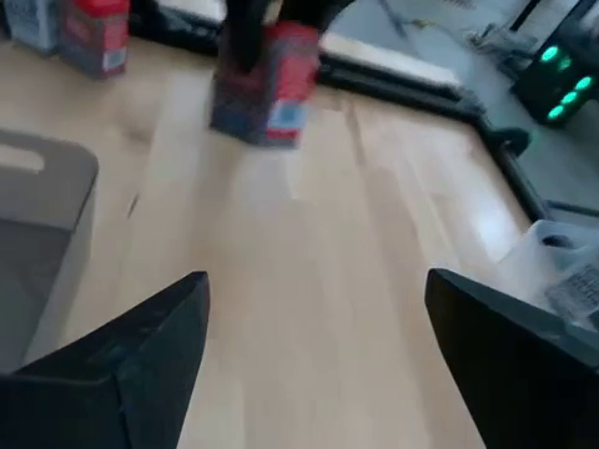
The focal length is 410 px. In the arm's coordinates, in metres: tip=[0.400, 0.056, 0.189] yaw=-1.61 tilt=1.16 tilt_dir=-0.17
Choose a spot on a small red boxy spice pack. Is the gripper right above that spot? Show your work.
Small red boxy spice pack: at (260, 106)
Spot straight below the gripper: below the picture
Offset right in the picture ≈ -0.007 m
Offset up in the picture ≈ 0.186 m
Picture right, in the arm's axes = (cos(yaw), sin(yaw)) = (cos(-1.61), sin(-1.61)) = (-0.039, -0.999)
Picture up, in the arm's axes = (-sin(yaw), cos(yaw)) = (0.999, -0.039)
Move = offset right * picture right + offset up * picture up = -0.007 * (-0.039, -0.999) + 0.186 * (0.999, -0.039) = (0.186, 0.000) m
Goal = tip + move = (0.400, 0.056) + (0.186, 0.000) = (0.586, 0.056) m
Length of the move = sqrt(0.186^2 + 0.000^2) = 0.186 m
Lined up (within 0.02 m)? 0.186 >= 0.02, so no
